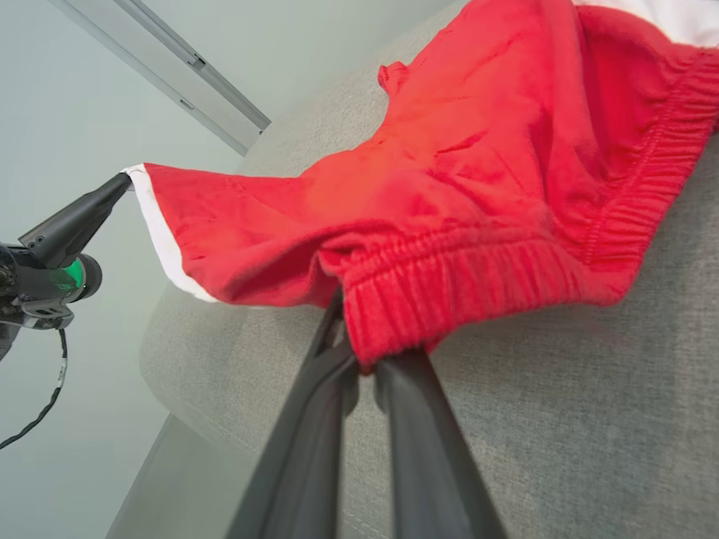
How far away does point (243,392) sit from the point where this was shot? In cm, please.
33.1 cm
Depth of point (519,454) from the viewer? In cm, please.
15.6 cm
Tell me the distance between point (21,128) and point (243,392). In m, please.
0.850 m
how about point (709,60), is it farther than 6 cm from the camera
yes
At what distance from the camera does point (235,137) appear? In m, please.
1.055 m
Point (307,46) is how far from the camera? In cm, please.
80.6 cm
